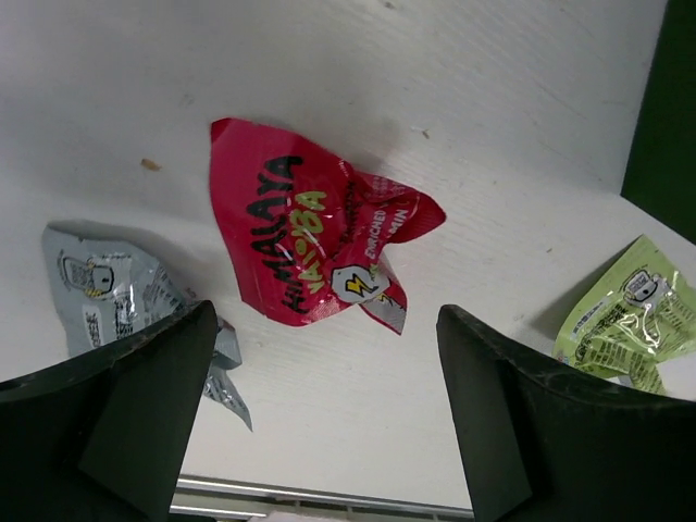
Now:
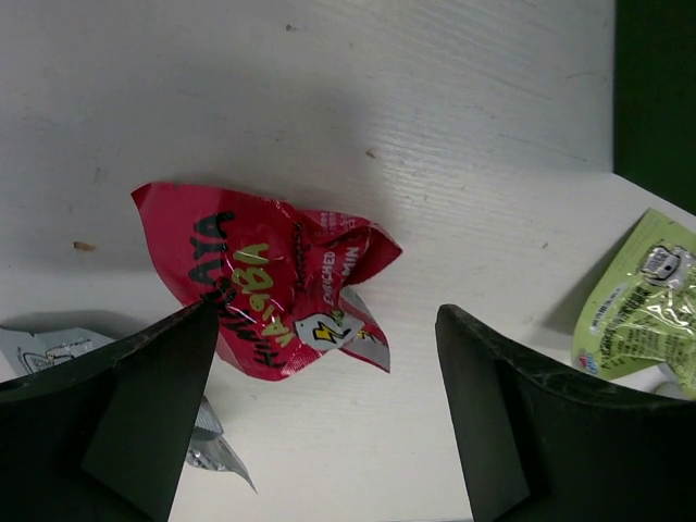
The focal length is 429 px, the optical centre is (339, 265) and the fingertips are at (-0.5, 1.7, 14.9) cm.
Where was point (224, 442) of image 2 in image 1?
[229, 378]
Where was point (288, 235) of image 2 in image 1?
[342, 191]
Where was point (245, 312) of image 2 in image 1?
[289, 253]
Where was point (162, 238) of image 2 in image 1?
[229, 170]
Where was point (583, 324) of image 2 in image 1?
[566, 329]
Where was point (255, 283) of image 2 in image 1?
[308, 225]
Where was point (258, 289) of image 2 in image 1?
[309, 232]
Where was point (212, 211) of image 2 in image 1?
[284, 153]
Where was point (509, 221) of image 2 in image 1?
[525, 221]
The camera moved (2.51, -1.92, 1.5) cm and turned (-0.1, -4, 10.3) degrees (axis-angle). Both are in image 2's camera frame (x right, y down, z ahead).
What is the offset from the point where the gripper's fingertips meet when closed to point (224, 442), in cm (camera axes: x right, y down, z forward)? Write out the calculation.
Match in image 1: (229, 378)
Lens distortion: small
Corrected for the turn = (229, 378) rotated by (0.1, 4, -10.3) degrees = (282, 391)
Shift in x = 282 - 224 = 58 px
Pixels from centre = 282 - 339 = -57 px
Depth = (focal length · move right - pixels from centre · move ahead) / shift = (429 · 2.51 - (-57) · 1.5) / 58 = (1076.79 - (-85.5)) / 58 = 1162.29 / 58 = 20.0 cm
Right of the camera = (x - centre x) · depth / focal length = (224 - 339) · 20.0 / 429 = -5.4 cm
Down from the camera = (y - centre y) · depth / focal length = (442 - 265) · 20.0 / 429 = 8.3 cm
Offset = (right, down, depth) - fingertips = (-5.4, 8.3, 20.0) - (-0.5, 1.7, 14.9) = (-4.9, 6.6, 5.1) cm
Is that point where the fingertips would close? no
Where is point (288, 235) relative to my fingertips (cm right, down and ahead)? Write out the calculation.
Match in image 1: (342, 191)
Lens distortion: small
Corrected for the turn = (342, 191) rotated by (0.1, 4, -10.3) degrees = (358, 188)
Shift in x = 358 - 288 = 70 px
Pixels from centre = 358 - 339 = 19 px
Depth = (focal length · move right - pixels from centre · move ahead) / shift = (429 · 2.51 - 19 · 1.5) / 70 = (1076.79 - 28.5) / 70 = 1048.29 / 70 = 15.0 cm
Right of the camera = (x - centre x) · depth / focal length = (288 - 339) · 15.0 / 429 = -1.8 cm
Down from the camera = (y - centre y) · depth / focal length = (235 - 265) · 15.0 / 429 = -1.0 cm
Offset = (right, down, depth) - fingertips = (-1.8, -1.0, 15.0) - (-0.5, 1.7, 14.9) = (-1.3, -2.7, 0.1) cm
Is that point where the fingertips would close? no
